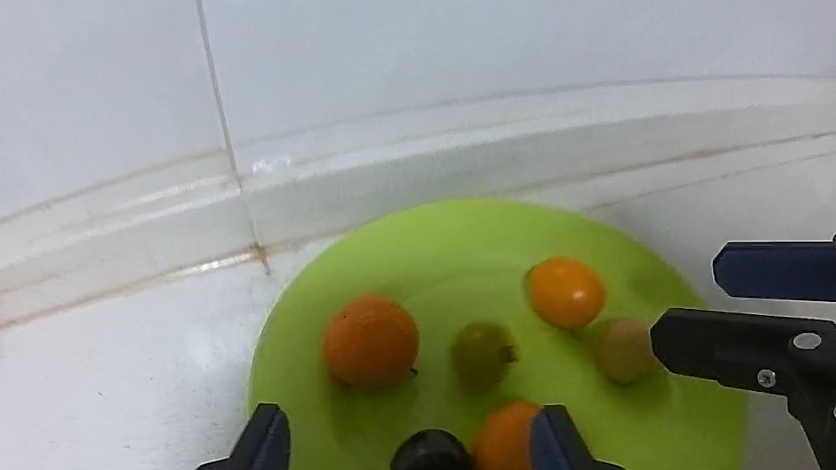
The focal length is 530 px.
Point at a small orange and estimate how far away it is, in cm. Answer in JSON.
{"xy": [508, 447], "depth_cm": 17.9}
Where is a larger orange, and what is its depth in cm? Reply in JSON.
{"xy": [371, 340], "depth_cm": 20.7}
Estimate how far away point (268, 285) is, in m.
0.277
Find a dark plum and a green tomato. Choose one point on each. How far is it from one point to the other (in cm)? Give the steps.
Dark plum: at (432, 466), depth ≈ 17.7 cm
Green tomato: at (482, 356), depth ≈ 21.2 cm
Offset in the image plane ≈ 4.0 cm
Depth offset = 21.2 - 17.7 = 3.5 cm
Total distance = √(offset in the image plane² + depth offset²) = √(4.0² + 3.5²) = 5.3 cm
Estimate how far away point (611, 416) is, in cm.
21.4
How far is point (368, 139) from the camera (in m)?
0.282
